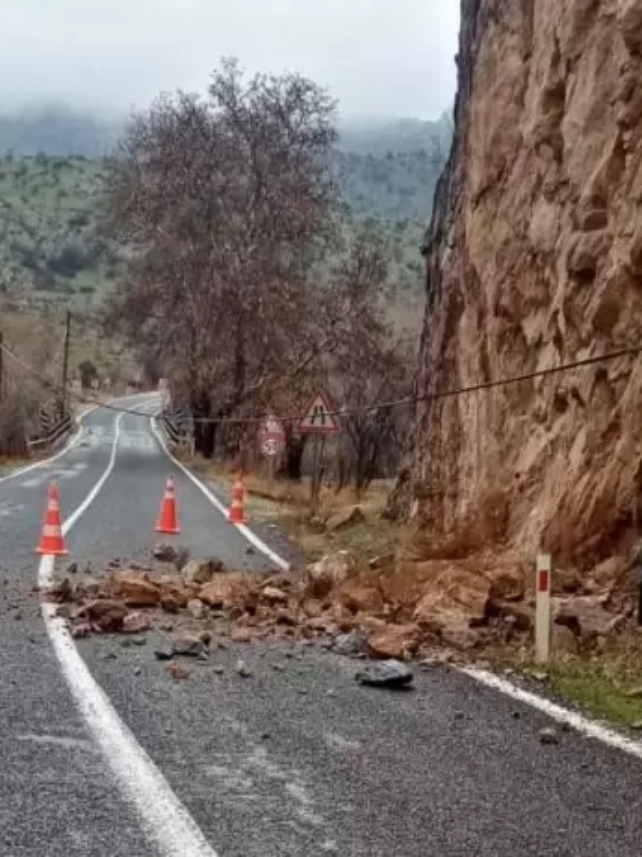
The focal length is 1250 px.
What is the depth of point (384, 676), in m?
8.070
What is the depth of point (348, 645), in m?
9.250
